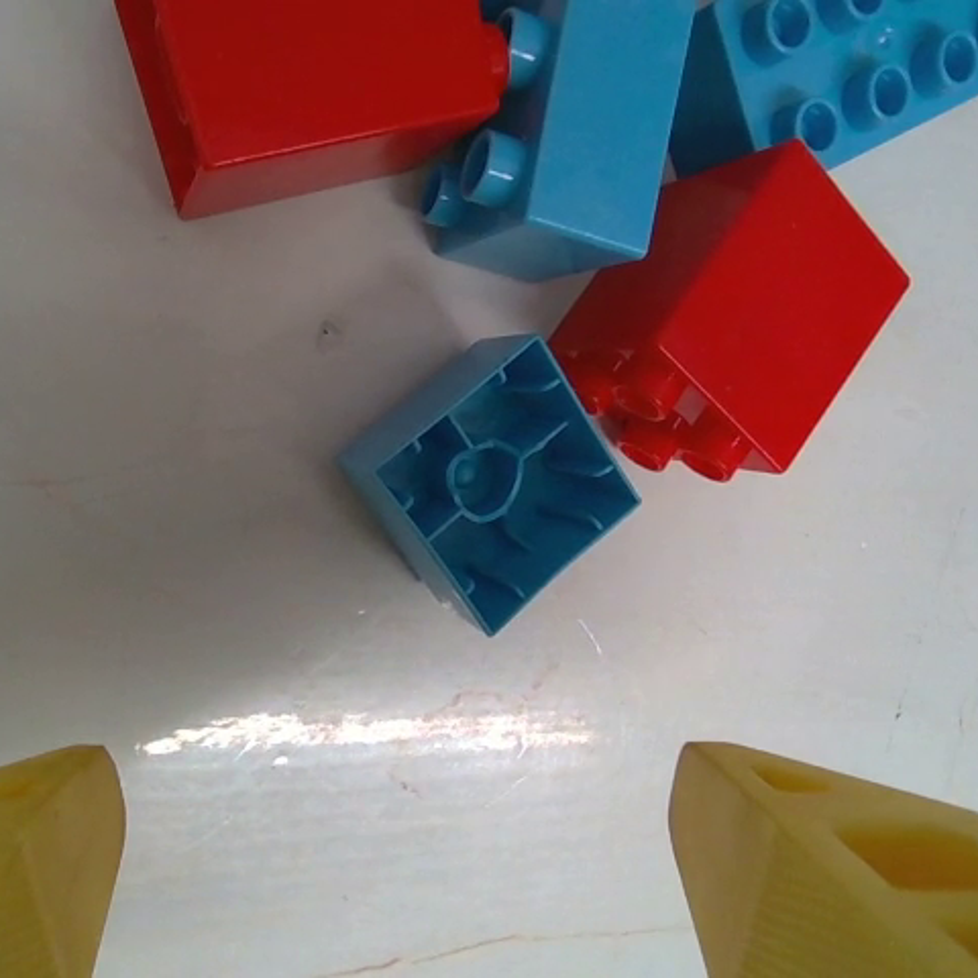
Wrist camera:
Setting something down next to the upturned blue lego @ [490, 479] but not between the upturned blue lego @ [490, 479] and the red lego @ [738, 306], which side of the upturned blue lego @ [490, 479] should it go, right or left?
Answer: left
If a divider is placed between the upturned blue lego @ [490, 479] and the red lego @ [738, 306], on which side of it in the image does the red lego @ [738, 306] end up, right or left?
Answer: right
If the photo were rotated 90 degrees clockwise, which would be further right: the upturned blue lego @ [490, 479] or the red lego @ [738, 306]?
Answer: the red lego
